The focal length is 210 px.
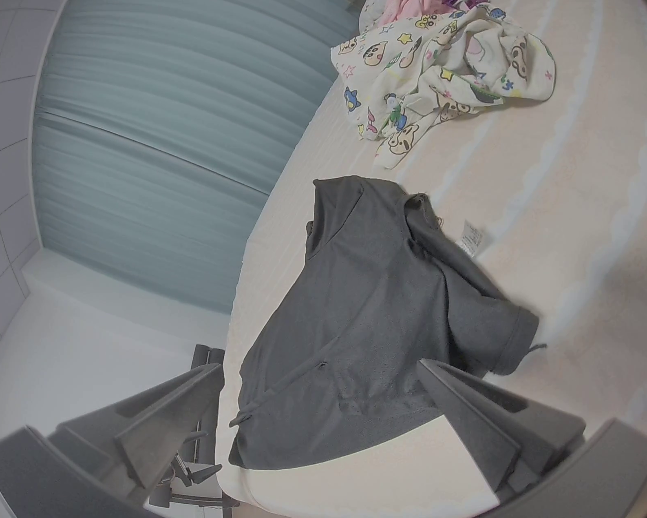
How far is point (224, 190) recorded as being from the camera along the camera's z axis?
5.196 ft

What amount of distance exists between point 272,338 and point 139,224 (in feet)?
6.715

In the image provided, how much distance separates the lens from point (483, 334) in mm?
106

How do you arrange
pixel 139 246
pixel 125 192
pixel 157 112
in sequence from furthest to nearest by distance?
pixel 139 246 → pixel 125 192 → pixel 157 112

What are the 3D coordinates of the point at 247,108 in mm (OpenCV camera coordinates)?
(-530, -1066, 1248)

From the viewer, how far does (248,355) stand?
0.491 m

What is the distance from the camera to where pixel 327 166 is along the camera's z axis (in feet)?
1.733

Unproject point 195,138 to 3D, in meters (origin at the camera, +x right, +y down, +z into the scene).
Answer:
(-0.946, -0.903, 1.285)

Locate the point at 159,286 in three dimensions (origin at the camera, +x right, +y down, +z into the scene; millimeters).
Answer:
(-1875, 319, 2013)

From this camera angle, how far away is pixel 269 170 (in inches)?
61.26

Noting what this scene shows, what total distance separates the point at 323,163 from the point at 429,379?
591mm

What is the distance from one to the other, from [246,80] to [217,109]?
0.944 ft

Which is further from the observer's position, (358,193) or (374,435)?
(358,193)

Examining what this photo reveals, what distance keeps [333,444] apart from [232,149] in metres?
1.739

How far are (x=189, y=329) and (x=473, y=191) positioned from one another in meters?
2.685

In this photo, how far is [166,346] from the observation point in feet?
5.989

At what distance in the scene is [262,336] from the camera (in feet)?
1.488

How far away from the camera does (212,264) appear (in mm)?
2010

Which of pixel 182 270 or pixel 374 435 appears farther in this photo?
pixel 182 270

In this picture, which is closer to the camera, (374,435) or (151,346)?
(374,435)

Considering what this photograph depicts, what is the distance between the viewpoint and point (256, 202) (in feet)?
5.584

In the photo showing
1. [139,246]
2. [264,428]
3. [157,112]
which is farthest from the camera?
[139,246]

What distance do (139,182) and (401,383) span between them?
2139 millimetres
